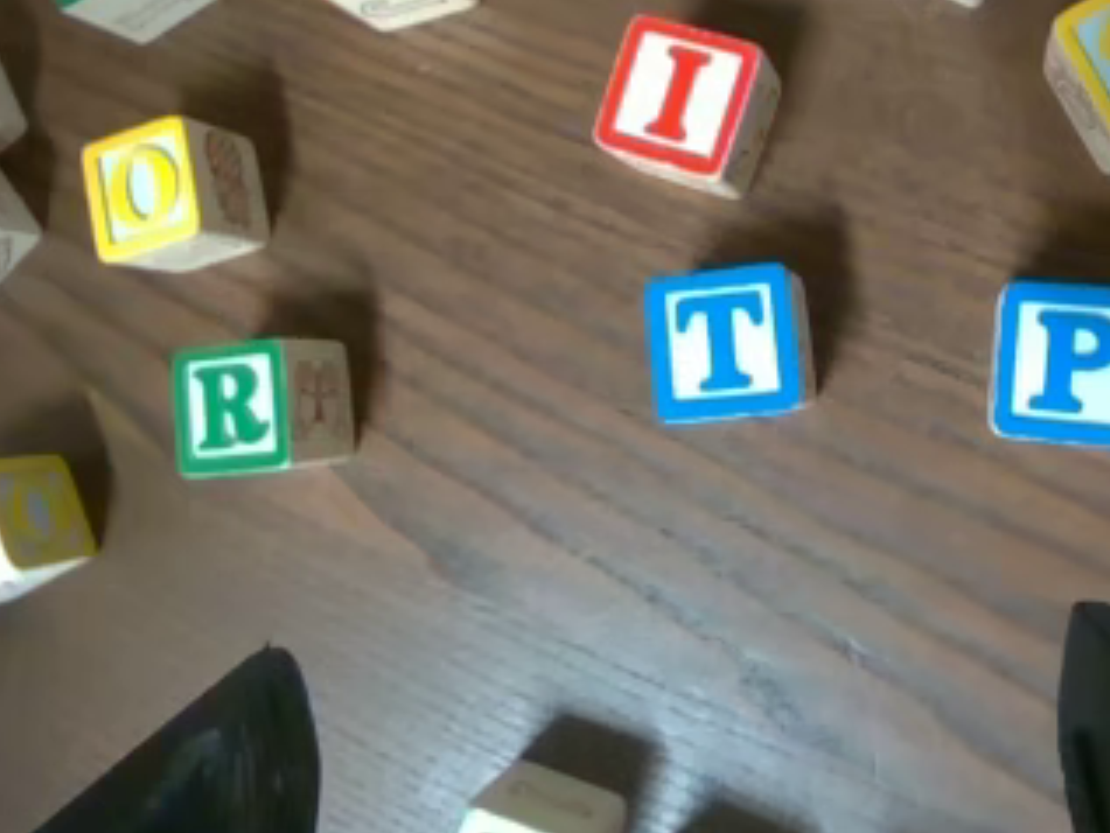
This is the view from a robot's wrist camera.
Q: Before I do anything, I need to know how wide the green-edged cube at 264,390 is. Measure in cm. Reply in plain English.
A: Something like 4 centimeters.
Q: Report the depth value at the green-edged cube at 264,390. Measure in cm. Reply in plain English.
A: Estimated at 26 centimeters.
